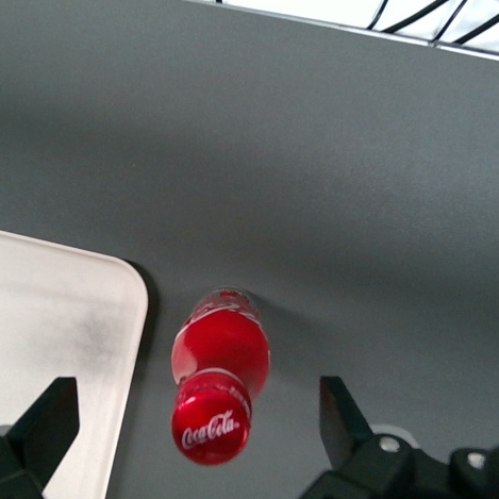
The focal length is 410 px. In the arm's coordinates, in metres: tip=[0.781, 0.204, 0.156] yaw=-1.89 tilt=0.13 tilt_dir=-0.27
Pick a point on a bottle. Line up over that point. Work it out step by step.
Bottle: pixel (220, 349)
Where the gripper would land: (194, 385)
Gap right in the picture ≈ 0.011 m
Gap up in the picture ≈ 0.009 m
Picture right, in the arm's axes = (cos(yaw), sin(yaw)) = (cos(-1.89), sin(-1.89)) = (-0.314, -0.949)
Picture up, in the arm's axes = (-sin(yaw), cos(yaw)) = (0.949, -0.314)
Move = gap right × picture right + gap up × picture up = 0.011 × (-0.314, -0.949) + 0.009 × (0.949, -0.314) = (0.005, -0.013) m
Target = tip + move = (0.781, 0.204) + (0.005, -0.013) = (0.786, 0.191) m
Distance to move = √(0.005² + (-0.013)²) = 0.014 m
Already lined up (within 0.02 m)? 0.014 < 0.02, so yes
